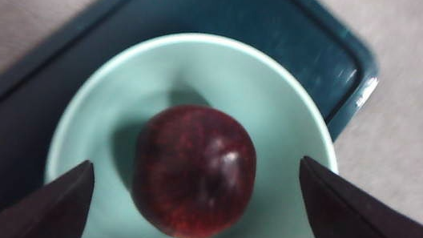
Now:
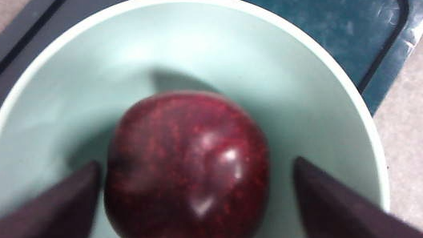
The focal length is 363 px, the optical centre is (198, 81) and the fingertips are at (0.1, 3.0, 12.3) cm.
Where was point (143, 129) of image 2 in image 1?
[175, 127]
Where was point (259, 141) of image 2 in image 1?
[253, 149]
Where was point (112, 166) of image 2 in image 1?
[146, 154]
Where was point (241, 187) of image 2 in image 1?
[240, 179]
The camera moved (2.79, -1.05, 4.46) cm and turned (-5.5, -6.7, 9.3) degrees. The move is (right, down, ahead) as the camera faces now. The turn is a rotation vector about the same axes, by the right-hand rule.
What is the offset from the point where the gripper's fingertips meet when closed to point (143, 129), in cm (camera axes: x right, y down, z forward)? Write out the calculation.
In image 1: (175, 127)
Lens distortion: small
With the camera's turn undone = (175, 127) rotated by (5.5, 6.7, -9.3) degrees = (222, 92)
Shift in x = 222 − 143 = 79 px
Pixels from centre = 222 − 198 = 24 px
Depth = (focal length × move right − pixels from centre × move ahead) / shift = (363 × 2.79 − 24 × 4.46) / 79 = (1012.77 − 107.04) / 79 = 905.73 / 79 = 11.5 cm
Right of the camera = (x − centre x) × depth / focal length = (143 − 198) × 11.5 / 363 = -1.7 cm
Down from the camera = (y − centre y) × depth / focal length = (129 − 81) × 11.5 / 363 = 1.5 cm
From the fingertips = (right, down, depth) − fingertips = (-1.7, 1.5, 11.5) − (0.1, 3.0, 12.3) = (-1.8, -1.5, -0.8) cm
Between the fingers? maybe
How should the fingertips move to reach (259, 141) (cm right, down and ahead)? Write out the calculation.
In image 1: (253, 149)
Lens distortion: small
With the camera's turn undone = (253, 149) rotated by (5.5, 6.7, -9.3) degrees = (304, 102)
Shift in x = 304 − 259 = 45 px
Pixels from centre = 304 − 198 = 106 px
Depth = (focal length × move right − pixels from centre × move ahead) / shift = (363 × 2.79 − 106 × 4.46) / 45 = (1012.77 − 472.76) / 45 = 540.01 / 45 = 12.0 cm
Right of the camera = (x − centre x) × depth / focal length = (259 − 198) × 12.0 / 363 = 2.0 cm
Down from the camera = (y − centre y) × depth / focal length = (141 − 81) × 12.0 / 363 = 2.0 cm
From the fingertips = (right, down, depth) − fingertips = (2.0, 2.0, 12.0) − (0.1, 3.0, 12.3) = (1.9, -1.0, -0.3) cm
Between the fingers? maybe
